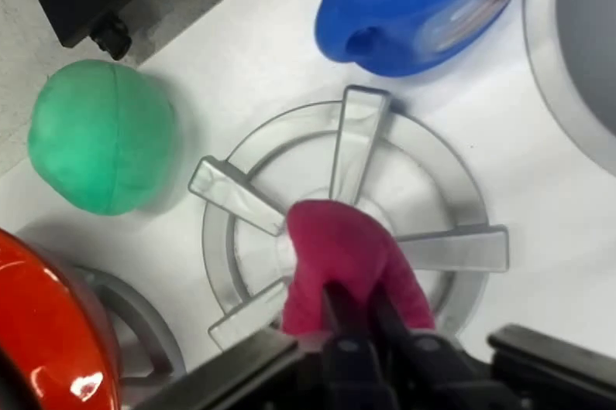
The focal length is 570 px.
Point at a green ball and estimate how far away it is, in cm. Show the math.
Pixel: (101, 141)
Edges: (84, 209), (120, 65)
Size in the image = √((120 − 84)² + (209 − 65)²) = 148 px
Actual size ≈ 6.3 cm
Distance from the camera = focal length × actual size ÷ size in the image = 570 × 6.3 ÷ 148 = 24.3 cm
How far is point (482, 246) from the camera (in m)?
0.219
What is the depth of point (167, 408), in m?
0.098
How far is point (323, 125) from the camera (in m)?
0.247
